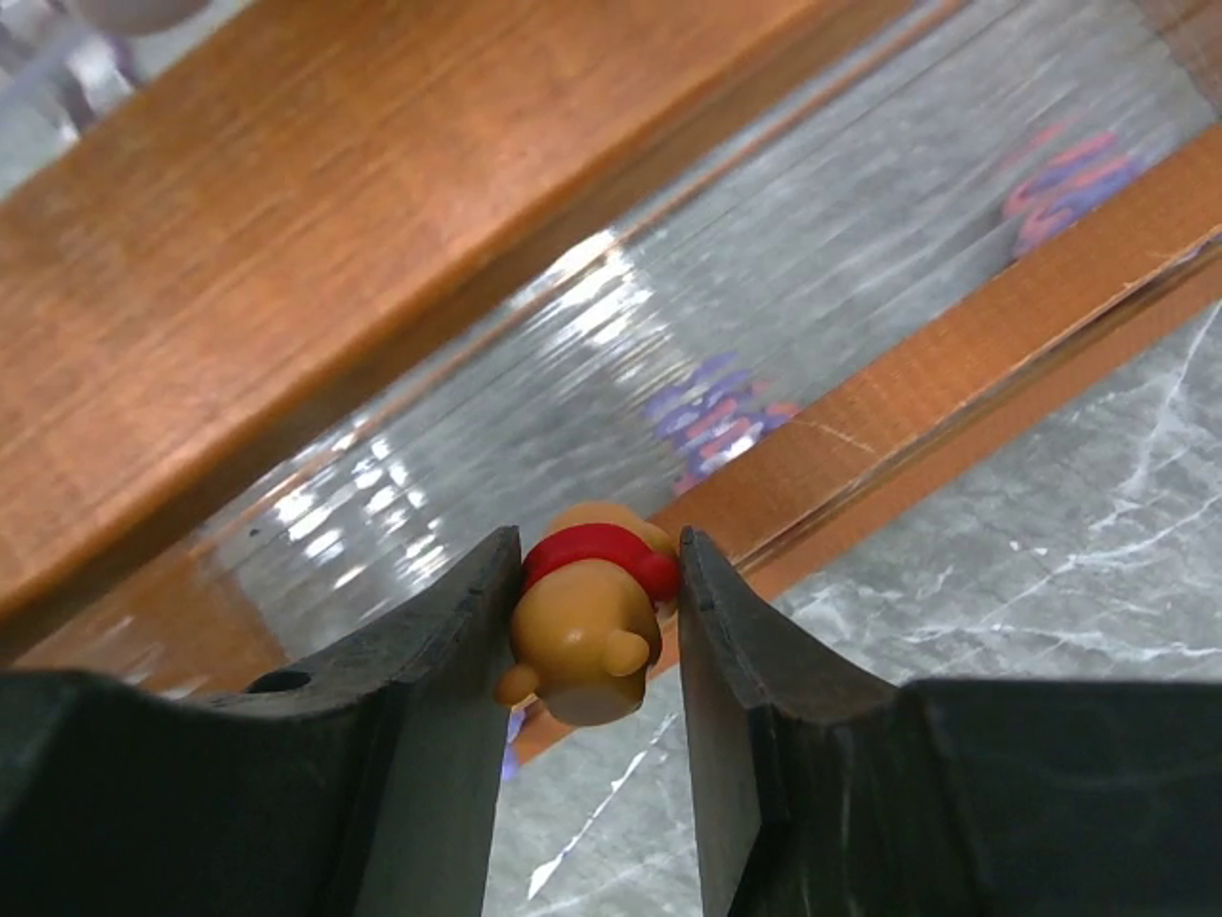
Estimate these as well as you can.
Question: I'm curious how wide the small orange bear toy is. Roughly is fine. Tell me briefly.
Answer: About 25 millimetres, judging by the image.

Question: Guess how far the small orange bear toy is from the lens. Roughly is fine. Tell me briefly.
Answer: Roughly 123 millimetres from the viewpoint.

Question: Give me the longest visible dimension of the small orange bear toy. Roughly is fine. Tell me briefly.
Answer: 42 millimetres, roughly.

